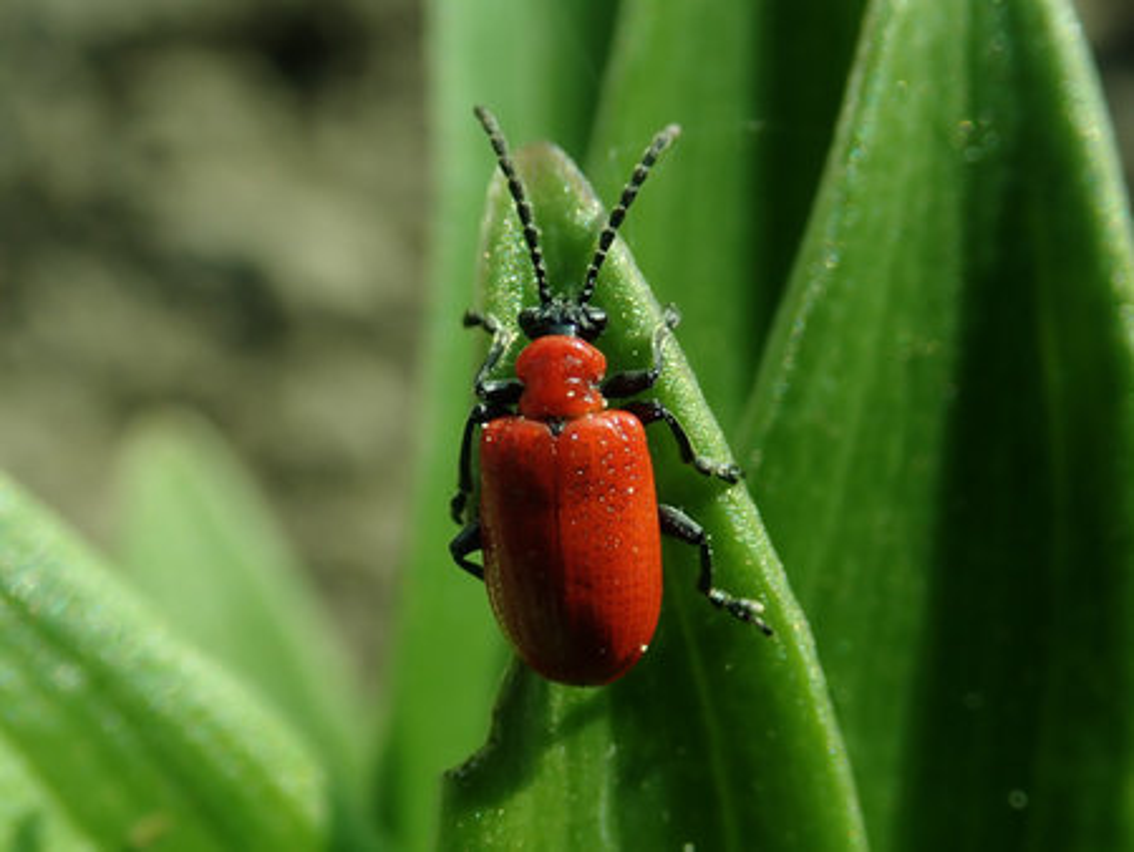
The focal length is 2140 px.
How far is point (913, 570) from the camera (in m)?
0.039
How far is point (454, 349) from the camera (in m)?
0.051
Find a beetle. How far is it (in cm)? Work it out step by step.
Location: (575, 475)
Endpoints: (480, 107), (590, 681)
Size in pixels = sqrt((590 - 480)^2 + (681 - 107)^2) = 584 px
True size: about 1.1 cm
Distance from the camera = focal length * true size / size in pixels = 2140 * 1.1 / 584 = 4.0 cm
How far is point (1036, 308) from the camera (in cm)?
3.8
